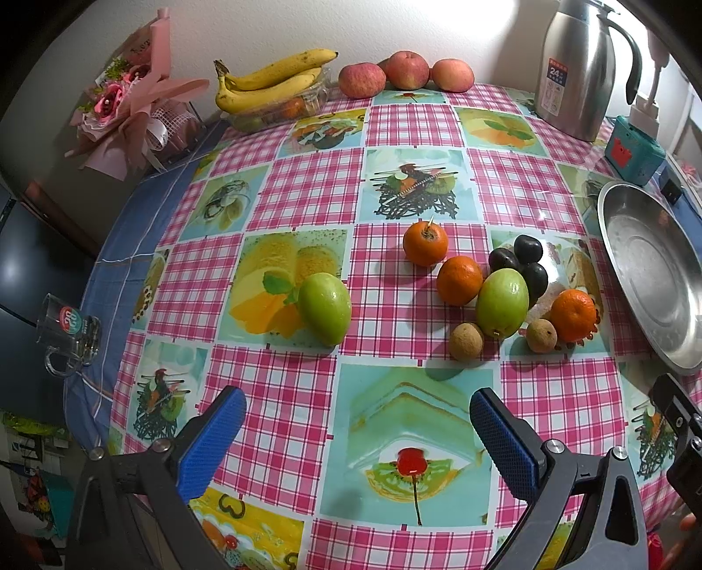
Work out how far the spot at (440,502) is from the camera's viewpoint.
Options: 8.2 cm | 23.0 cm | 13.7 cm
13.7 cm
i need the depth for the spot at (506,390)
Options: 16.3 cm | 8.8 cm
16.3 cm
Compute the depth of the spot at (580,390) in camera coordinates.
Options: 14.6 cm | 7.3 cm
14.6 cm
Compute the norm of the vector from the spot at (580,390) to the spot at (506,390).
Options: 14.0 cm | 3.3 cm | 1.6 cm | 6.8 cm
6.8 cm
Which is farther out, the spot at (362,517) or the spot at (485,172)?
Options: the spot at (485,172) | the spot at (362,517)
the spot at (485,172)
Where along the depth axis is the spot at (538,207), counting from the camera?
Options: 21.2 cm | 43.1 cm
21.2 cm
please estimate depth for the spot at (375,221)
Options: 23.8 cm | 50.5 cm
23.8 cm
